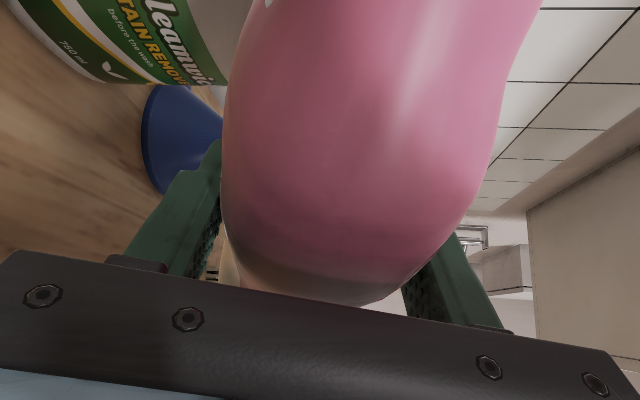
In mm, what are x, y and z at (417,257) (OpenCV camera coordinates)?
(20, 12, 76)

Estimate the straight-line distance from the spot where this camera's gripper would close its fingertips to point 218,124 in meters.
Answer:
0.229

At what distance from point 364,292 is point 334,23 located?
0.190 ft

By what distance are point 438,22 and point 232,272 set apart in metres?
0.106

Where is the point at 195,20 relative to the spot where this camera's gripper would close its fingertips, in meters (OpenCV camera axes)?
(-0.061, -0.083, 0.035)

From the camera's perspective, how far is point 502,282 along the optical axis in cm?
131.3

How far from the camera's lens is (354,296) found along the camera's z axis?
8.9 centimetres

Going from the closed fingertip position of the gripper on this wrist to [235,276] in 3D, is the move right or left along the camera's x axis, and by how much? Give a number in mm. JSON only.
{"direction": "left", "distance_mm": 28}

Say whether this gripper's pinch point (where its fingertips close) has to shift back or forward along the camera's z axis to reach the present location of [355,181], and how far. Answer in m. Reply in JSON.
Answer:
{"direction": "back", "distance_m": 0.090}

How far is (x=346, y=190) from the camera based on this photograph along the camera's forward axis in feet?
0.208

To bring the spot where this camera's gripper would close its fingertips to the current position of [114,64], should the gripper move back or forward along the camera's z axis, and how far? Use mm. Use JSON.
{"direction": "forward", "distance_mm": 73}

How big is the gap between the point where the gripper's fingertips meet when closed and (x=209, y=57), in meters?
0.113

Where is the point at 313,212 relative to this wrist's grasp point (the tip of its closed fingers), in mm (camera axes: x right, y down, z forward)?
(0, 10, -86)

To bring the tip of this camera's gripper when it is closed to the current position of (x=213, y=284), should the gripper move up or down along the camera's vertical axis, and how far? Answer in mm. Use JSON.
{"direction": "down", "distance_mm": 22}

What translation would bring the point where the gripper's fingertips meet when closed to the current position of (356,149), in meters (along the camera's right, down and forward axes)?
(0.008, -0.001, -0.091)

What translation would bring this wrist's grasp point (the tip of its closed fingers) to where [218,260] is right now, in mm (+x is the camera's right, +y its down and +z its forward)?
(-139, 91, 365)

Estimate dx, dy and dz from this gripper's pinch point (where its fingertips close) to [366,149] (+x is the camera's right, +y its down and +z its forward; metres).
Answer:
(0.009, -0.001, -0.092)

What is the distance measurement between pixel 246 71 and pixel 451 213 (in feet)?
0.154

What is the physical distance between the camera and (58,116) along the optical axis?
0.231 meters

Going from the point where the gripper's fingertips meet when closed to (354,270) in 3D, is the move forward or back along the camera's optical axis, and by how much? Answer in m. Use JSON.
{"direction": "back", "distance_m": 0.075}
